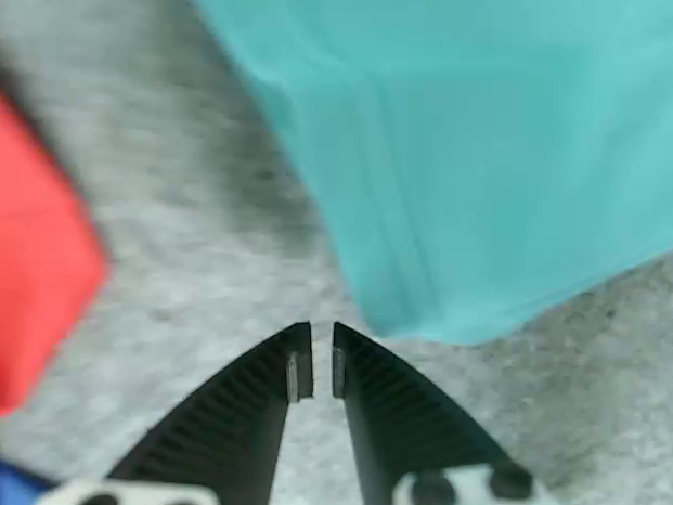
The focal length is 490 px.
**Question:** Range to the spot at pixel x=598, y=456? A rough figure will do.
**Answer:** 192 millimeters

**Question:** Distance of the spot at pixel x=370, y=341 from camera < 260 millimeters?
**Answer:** yep

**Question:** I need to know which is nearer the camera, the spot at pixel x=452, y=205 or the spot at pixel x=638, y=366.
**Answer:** the spot at pixel x=452, y=205

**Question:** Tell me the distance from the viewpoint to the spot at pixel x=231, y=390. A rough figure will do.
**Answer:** 105 millimeters

